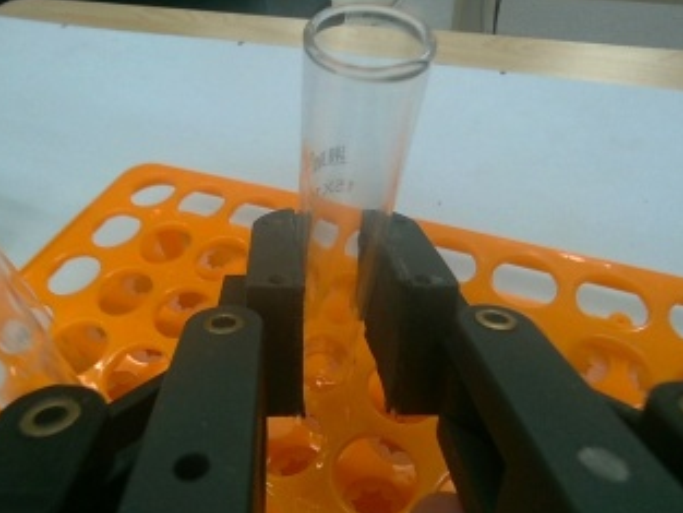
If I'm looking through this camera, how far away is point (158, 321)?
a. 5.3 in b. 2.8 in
a
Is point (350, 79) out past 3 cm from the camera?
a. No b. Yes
b
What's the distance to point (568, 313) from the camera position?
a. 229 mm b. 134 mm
b
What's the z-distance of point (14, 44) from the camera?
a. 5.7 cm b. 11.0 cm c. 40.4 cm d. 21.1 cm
c
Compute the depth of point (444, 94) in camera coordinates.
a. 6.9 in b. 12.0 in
b
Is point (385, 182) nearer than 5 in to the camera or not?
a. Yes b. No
a
